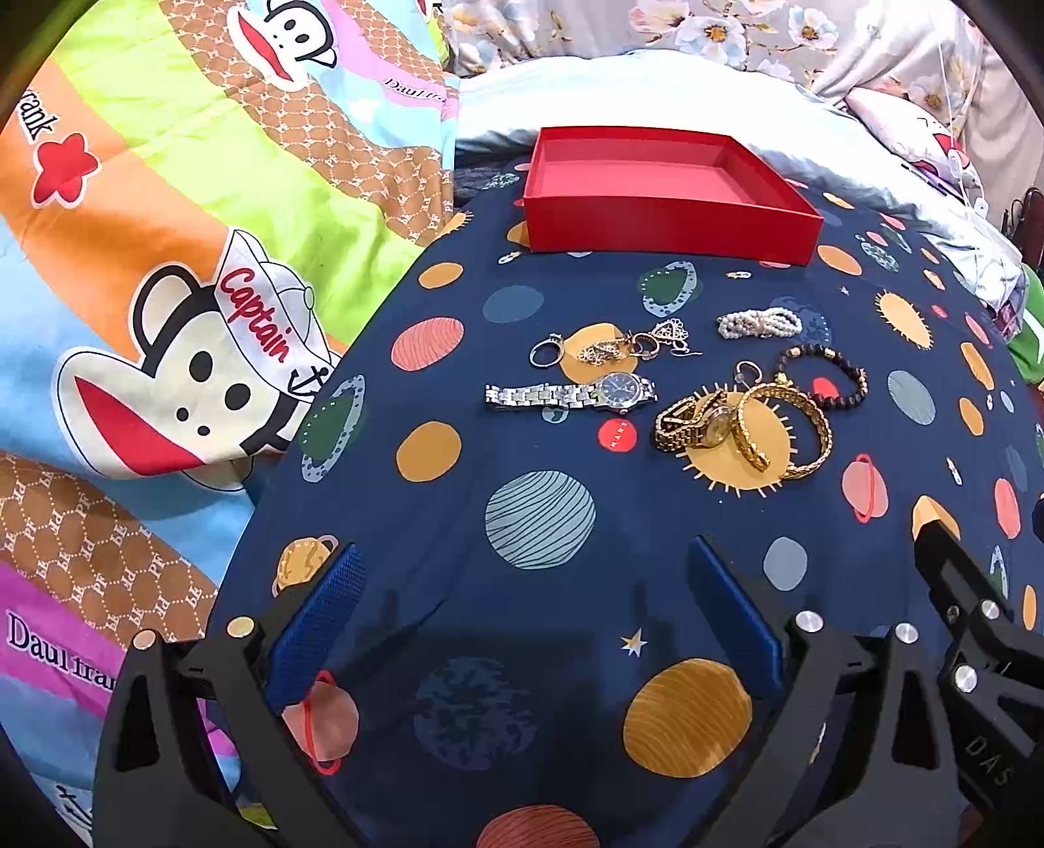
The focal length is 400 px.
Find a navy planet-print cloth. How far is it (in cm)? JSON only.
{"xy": [542, 516], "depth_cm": 17.3}
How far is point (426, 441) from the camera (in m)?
0.203
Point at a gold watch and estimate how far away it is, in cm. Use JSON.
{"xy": [699, 424], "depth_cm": 17.6}
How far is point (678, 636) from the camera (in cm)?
13.6
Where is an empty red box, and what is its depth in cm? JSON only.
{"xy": [666, 186], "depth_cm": 35.1}
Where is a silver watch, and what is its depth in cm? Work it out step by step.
Position in the image: (571, 393)
Edges: (485, 393), (655, 393)
Size in the image = 655 - 485 = 170 px
Actual size ≈ 8.8 cm
Depth = focal length × actual size / size in the image = 400 × 8.8 / 170 = 20.7 cm
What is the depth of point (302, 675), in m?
0.067
